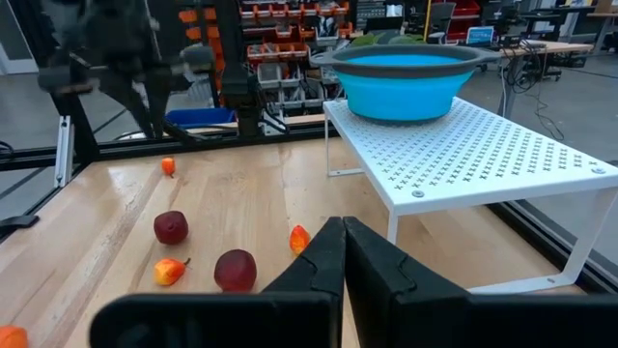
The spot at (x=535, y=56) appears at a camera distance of 2.556 m.
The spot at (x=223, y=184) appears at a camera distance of 0.580 m.
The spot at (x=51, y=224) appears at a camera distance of 0.491 m.
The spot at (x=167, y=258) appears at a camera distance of 0.379 m.
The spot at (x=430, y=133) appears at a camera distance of 0.383 m.
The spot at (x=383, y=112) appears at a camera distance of 0.388 m.
